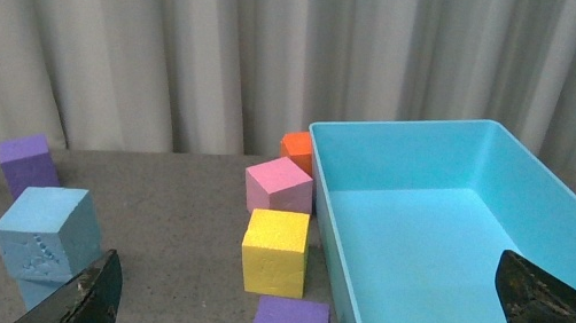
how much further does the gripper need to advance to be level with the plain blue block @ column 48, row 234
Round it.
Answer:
Approx. 21 cm
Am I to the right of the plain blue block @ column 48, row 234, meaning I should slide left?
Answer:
Yes
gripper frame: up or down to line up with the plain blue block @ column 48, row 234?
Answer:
Down
